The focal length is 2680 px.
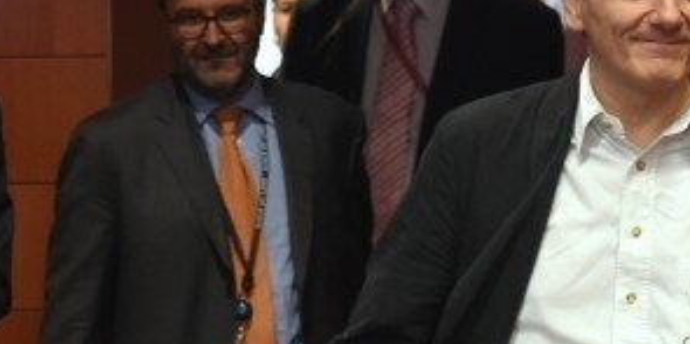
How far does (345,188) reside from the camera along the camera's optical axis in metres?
5.11

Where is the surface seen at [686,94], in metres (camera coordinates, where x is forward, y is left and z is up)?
(3.33, -0.42, 0.10)

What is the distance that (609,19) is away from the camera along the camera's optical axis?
10.8 ft

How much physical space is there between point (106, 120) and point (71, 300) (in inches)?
13.8

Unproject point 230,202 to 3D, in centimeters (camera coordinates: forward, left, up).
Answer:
(501, 21, -6)

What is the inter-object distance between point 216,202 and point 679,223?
1807 millimetres

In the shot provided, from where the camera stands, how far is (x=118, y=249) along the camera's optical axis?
4971mm

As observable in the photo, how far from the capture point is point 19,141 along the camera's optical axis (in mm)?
6036

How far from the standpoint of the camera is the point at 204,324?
16.1 ft

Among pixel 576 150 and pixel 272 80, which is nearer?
pixel 576 150

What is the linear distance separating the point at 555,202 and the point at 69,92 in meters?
2.89

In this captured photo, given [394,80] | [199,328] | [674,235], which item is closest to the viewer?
[674,235]

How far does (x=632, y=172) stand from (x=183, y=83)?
75.6 inches

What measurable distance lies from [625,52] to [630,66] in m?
0.02

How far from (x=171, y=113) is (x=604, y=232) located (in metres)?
1.87

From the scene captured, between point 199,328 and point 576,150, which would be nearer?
point 576,150

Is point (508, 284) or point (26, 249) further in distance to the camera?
point (26, 249)

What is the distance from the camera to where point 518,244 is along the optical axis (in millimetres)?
3270

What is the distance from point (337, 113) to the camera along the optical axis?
5.17m

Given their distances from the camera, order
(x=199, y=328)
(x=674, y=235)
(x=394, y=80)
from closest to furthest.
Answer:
1. (x=674, y=235)
2. (x=199, y=328)
3. (x=394, y=80)

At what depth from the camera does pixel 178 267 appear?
491cm

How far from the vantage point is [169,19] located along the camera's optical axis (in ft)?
16.7

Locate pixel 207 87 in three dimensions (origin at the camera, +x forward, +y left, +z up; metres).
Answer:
(5.04, 0.26, 0.16)
